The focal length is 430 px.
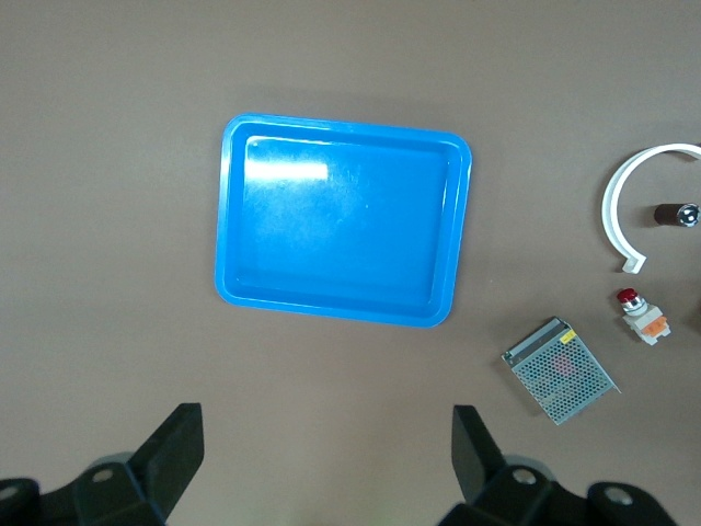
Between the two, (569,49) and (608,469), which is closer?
(569,49)

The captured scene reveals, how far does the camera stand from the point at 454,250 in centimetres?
57.6

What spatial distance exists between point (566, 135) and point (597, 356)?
321 mm

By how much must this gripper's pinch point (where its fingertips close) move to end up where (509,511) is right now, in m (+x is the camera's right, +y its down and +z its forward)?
(0.044, -0.010, -0.074)

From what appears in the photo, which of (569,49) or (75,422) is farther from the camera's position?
(75,422)

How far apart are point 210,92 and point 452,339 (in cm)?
49.1

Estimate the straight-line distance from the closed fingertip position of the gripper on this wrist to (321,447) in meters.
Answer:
0.540

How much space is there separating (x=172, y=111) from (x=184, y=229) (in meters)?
0.166

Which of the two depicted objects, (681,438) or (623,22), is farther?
(681,438)

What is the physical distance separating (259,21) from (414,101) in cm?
23.6

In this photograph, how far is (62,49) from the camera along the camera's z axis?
0.586 meters

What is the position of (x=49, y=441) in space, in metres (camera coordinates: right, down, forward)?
(-0.489, 0.279, 0.677)

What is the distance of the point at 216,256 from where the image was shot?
596mm

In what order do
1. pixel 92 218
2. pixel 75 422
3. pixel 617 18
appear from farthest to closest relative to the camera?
1. pixel 75 422
2. pixel 92 218
3. pixel 617 18

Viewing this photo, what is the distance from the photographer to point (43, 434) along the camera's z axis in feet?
2.217

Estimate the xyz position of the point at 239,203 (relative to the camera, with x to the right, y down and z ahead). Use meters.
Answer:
(-0.162, -0.091, 0.600)

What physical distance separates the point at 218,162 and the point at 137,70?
167 mm

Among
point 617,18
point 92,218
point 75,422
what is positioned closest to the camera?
point 617,18

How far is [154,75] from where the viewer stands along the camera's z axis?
1.922 feet

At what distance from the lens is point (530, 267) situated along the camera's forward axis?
60.3 cm

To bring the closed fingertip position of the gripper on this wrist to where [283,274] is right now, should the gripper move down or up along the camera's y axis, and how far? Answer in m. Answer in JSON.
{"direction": "up", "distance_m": 0.052}

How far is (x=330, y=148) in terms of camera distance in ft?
1.934

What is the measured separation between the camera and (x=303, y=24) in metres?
0.568

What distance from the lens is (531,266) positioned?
0.603 metres

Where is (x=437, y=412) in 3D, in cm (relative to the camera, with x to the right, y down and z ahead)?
(12.7, 21.9, 64.1)

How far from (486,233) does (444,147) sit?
13.6 cm

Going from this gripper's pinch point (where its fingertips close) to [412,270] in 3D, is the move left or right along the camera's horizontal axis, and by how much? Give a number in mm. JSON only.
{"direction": "right", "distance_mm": 94}
